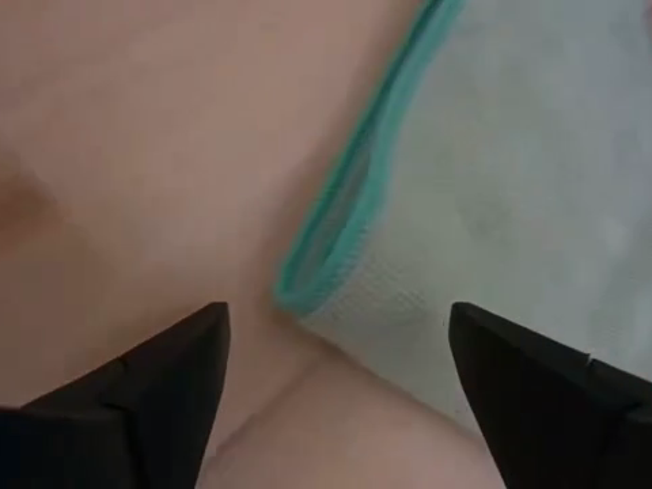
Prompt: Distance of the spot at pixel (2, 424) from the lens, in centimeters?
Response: The camera is 3.4 cm from the spot at pixel (2, 424).

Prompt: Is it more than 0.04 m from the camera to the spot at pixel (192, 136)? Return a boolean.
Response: True

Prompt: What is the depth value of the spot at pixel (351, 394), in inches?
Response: 4.9 in, roughly.

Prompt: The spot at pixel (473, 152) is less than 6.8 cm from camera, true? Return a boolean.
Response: False

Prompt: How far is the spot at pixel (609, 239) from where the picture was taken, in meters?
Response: Somewhere near 0.189 m.

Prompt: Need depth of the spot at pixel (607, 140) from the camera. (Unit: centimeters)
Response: Roughly 18.8 cm.

